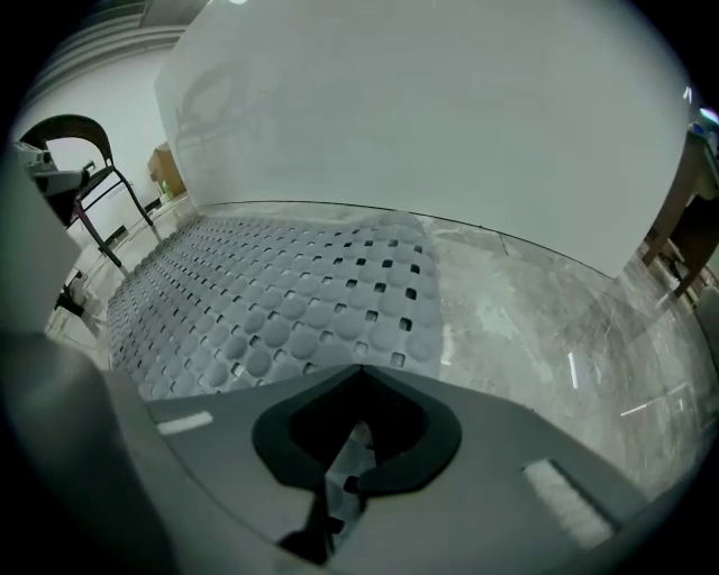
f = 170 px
Q1. Tell me the distance between the camera and pixel (420, 203). Report lengths in cm. No need to be exact.
A1. 26 centimeters

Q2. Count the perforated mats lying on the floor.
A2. Just one.

Q3. If you measured from the camera, would the mat at (280, 303) or pixel (355, 261) be closer?
A3. the mat at (280, 303)

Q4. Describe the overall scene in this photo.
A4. A wide-angle view from a gripper shows a grey mat full of holes lying on a shiny, marbled floor. A large pale panel stands behind it, with a dark chair and a cardboard box to the left. Some brown furniture is partly visible at the right edge.

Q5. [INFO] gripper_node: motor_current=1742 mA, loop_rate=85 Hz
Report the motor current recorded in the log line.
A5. The recorded motor current is 1742 mA.

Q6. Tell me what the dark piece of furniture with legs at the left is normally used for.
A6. It is a chair, normally used for sitting on.

Q7. Farther one, pixel (237, 308) or pixel (467, 154)?
A7. pixel (467, 154)

